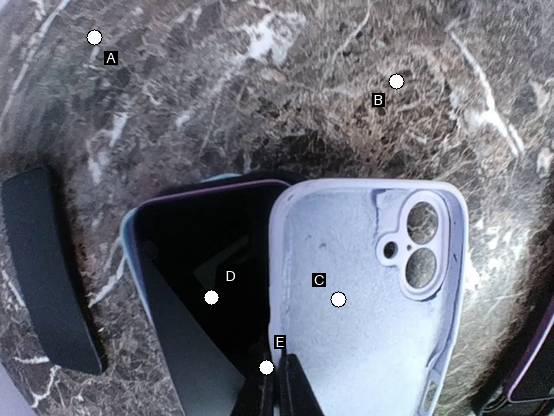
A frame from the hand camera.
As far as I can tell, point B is 12.0cm from the camera.
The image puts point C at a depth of 10.1cm.
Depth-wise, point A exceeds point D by 3.1cm.
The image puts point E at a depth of 7.9cm.
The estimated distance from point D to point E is 4.1cm.
